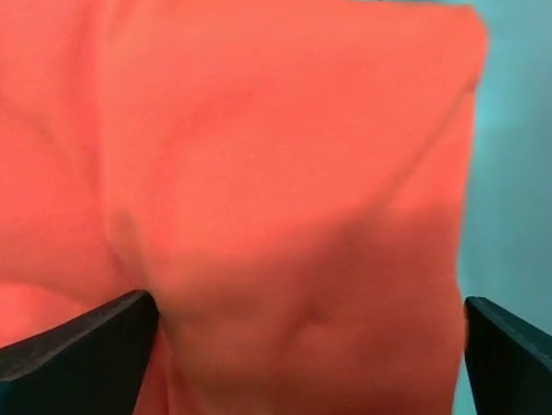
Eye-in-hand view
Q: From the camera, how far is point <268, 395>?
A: 12.7 cm.
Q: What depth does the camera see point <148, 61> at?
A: 13.3 cm.
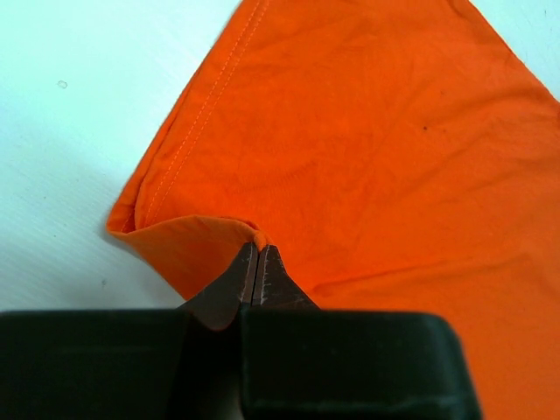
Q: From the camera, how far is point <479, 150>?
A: 32.6 cm.
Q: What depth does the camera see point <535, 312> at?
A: 37.2 cm.
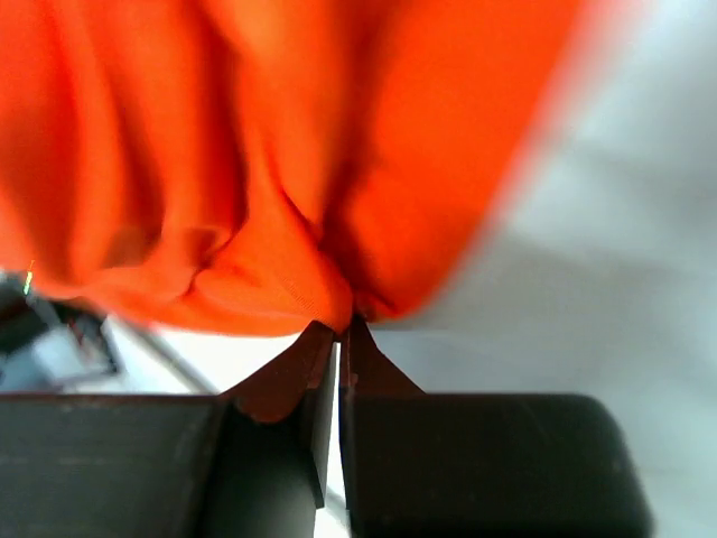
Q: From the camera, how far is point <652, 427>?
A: 10.1 cm.
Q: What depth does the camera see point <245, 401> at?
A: 7.5 cm.
